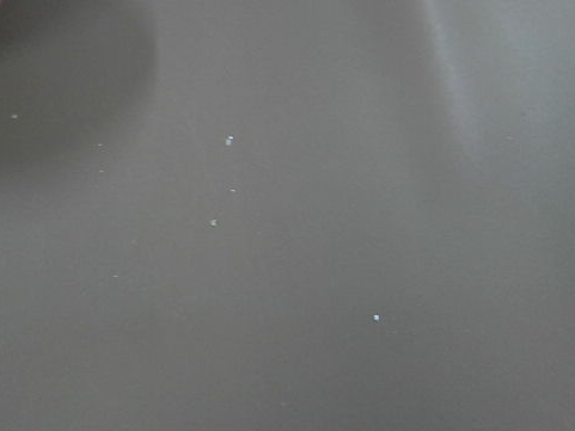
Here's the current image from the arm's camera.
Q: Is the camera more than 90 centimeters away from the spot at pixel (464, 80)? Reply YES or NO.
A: NO.
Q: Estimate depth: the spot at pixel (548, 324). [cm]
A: The depth is 33.4 centimeters.
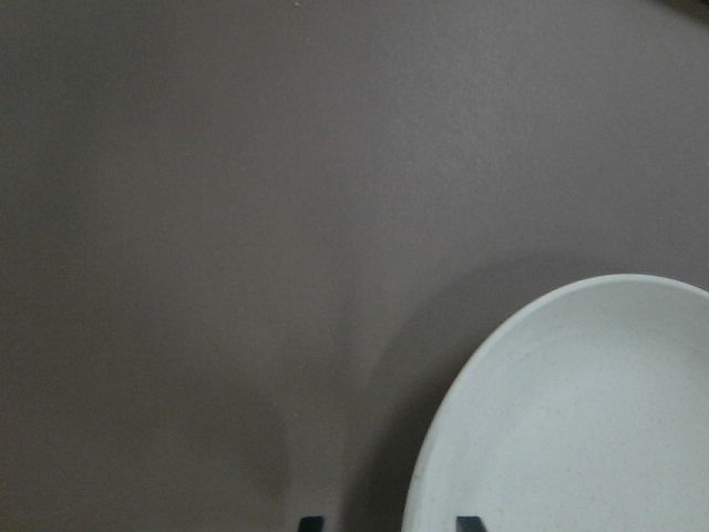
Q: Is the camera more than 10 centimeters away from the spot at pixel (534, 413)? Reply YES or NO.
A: YES.
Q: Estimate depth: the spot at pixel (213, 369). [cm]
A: The depth is 17.4 centimeters.
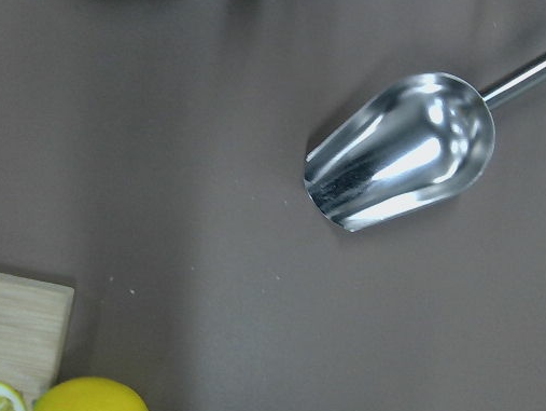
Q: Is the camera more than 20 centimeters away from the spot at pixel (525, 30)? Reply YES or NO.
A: YES.
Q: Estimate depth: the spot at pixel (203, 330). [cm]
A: The depth is 41.8 centimeters.
